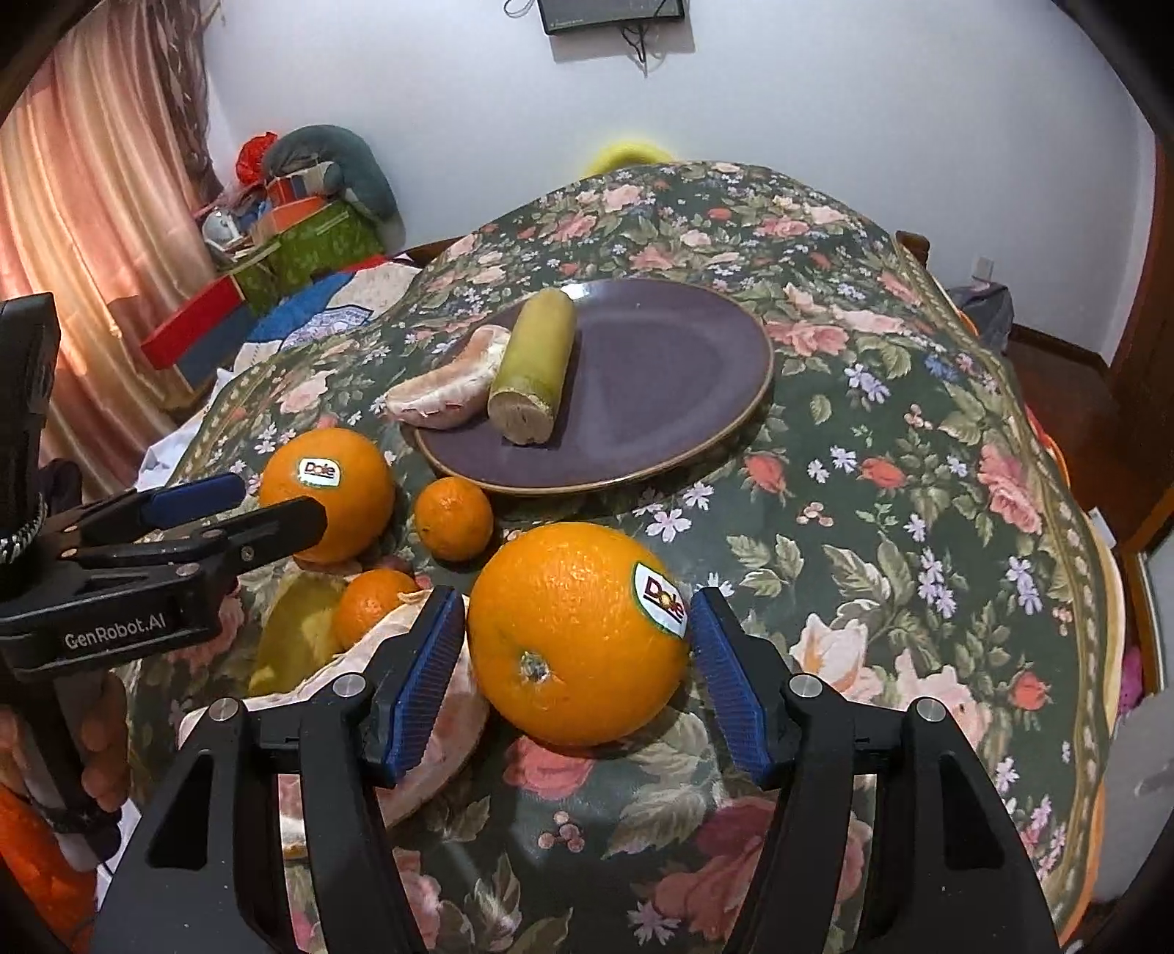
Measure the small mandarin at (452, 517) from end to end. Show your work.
Actual size ≈ 3.4 cm
Opposite edges: (433, 482), (475, 559)
Size in pixels = √((475 - 433)² + (559 - 482)²) = 88 px
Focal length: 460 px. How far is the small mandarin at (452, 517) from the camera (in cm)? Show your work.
Distance = focal length × actual size / size in pixels = 460 × 3.4 / 88 = 17.8 cm
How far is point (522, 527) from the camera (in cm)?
18.6
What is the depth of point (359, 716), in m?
0.068
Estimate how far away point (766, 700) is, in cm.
7.1
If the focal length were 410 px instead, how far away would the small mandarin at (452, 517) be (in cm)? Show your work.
Distance = focal length × actual size / size in pixels = 410 × 3.4 / 88 = 15.8 cm
